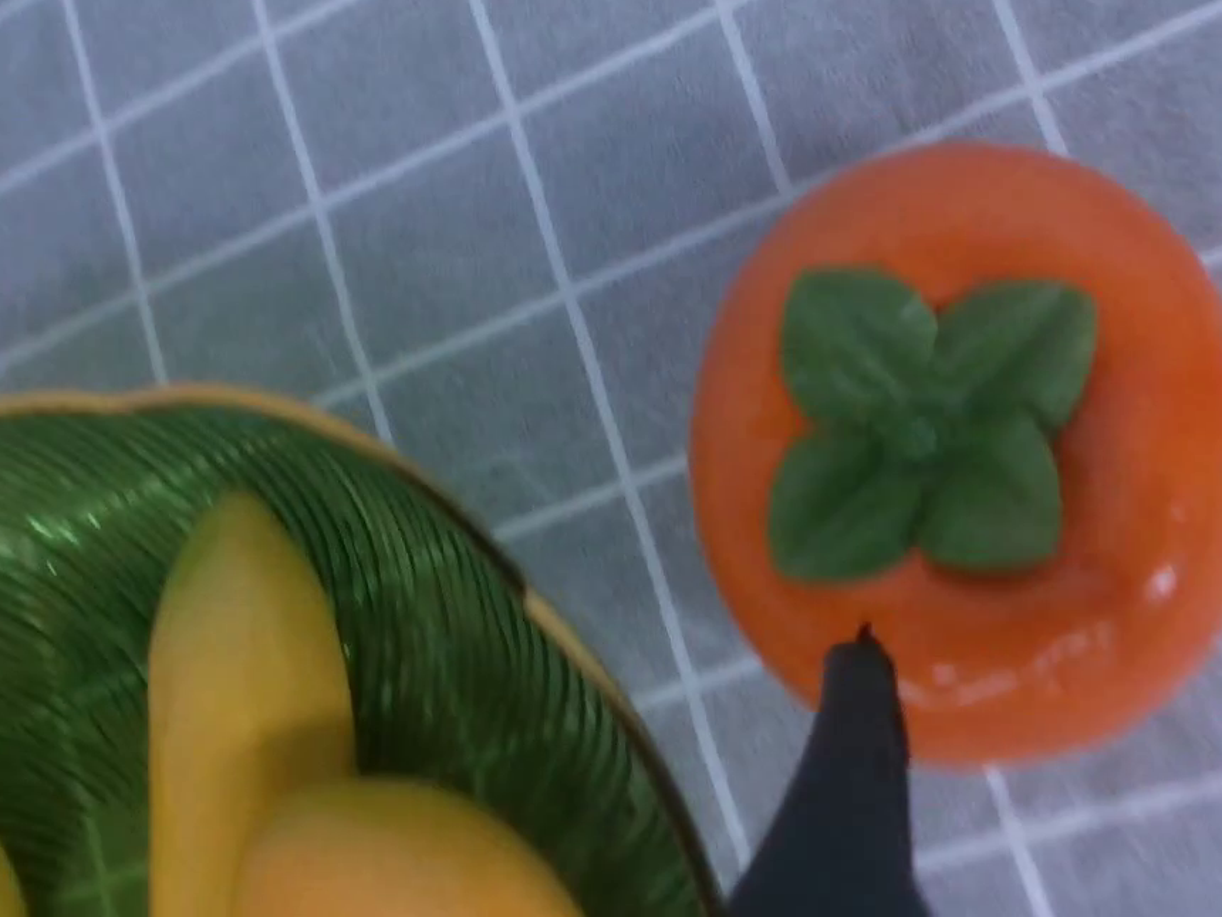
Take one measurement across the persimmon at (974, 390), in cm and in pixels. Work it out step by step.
Physical span ≈ 9.2 cm
Edge pixels: (974, 145), (974, 764)
Apparent span = 764 - 145 = 619 px
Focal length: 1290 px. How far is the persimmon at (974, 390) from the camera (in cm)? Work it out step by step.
Distance from the camera = focal length · physical span / apparent span = 1290 · 9.2 / 619 = 19.2 cm
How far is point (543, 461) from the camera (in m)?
0.270
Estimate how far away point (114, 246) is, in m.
0.312
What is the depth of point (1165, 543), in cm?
17.8
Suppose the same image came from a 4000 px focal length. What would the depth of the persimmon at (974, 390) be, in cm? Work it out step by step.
Distance from the camera = focal length · physical span / apparent span = 4000 · 9.2 / 619 = 59.5 cm
